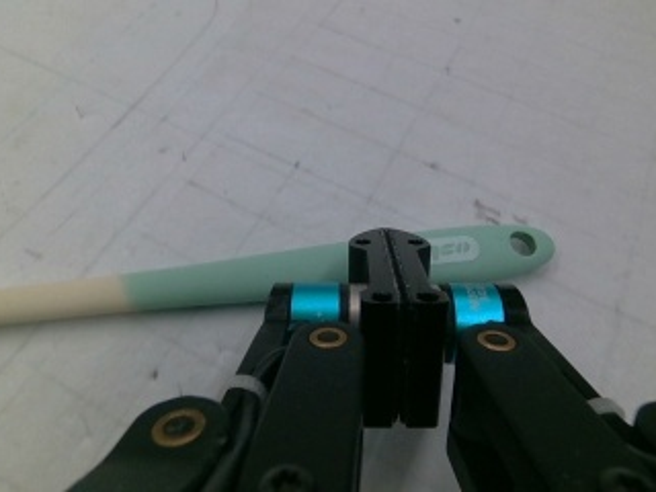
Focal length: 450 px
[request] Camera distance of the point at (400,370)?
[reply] approx. 0.075 m
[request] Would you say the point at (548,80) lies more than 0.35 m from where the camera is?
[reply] no
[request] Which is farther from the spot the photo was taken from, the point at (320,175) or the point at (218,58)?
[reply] the point at (218,58)
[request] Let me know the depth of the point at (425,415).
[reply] approx. 0.076 m
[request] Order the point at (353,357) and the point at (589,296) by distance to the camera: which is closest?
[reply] the point at (353,357)
